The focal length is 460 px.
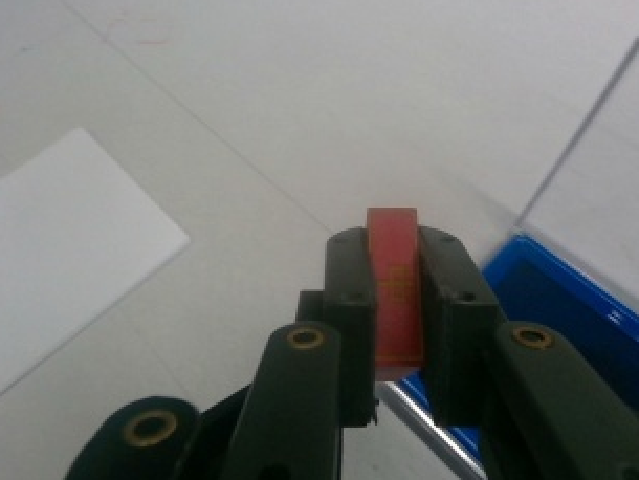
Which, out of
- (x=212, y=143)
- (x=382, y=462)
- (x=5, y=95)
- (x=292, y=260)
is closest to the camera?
(x=382, y=462)

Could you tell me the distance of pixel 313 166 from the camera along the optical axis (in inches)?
9.28

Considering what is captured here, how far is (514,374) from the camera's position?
6.2 centimetres

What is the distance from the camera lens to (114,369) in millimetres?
193

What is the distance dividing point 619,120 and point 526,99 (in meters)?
0.048

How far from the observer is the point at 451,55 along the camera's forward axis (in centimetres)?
26.8

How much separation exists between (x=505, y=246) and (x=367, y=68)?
0.144 metres

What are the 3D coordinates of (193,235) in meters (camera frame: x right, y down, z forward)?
(-0.060, -0.002, 0.222)

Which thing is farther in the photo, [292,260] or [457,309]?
[292,260]

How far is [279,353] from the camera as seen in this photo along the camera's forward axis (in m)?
0.068

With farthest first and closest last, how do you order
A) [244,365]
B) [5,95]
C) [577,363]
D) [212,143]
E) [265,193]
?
[5,95] > [212,143] > [265,193] > [244,365] > [577,363]

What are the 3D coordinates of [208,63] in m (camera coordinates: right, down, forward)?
(-0.068, -0.108, 0.284)

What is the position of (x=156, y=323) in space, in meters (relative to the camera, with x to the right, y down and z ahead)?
(-0.070, 0.036, 0.201)

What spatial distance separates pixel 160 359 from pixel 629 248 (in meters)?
0.209

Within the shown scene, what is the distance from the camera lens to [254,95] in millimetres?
266

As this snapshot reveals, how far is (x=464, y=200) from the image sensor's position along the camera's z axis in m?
0.216

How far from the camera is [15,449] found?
0.181 m

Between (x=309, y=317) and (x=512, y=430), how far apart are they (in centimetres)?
3.7

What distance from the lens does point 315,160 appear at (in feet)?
0.779

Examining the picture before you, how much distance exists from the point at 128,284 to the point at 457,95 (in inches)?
7.73

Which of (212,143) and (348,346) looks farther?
(212,143)

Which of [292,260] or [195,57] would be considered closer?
[292,260]

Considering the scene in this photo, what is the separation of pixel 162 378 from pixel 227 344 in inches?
1.12
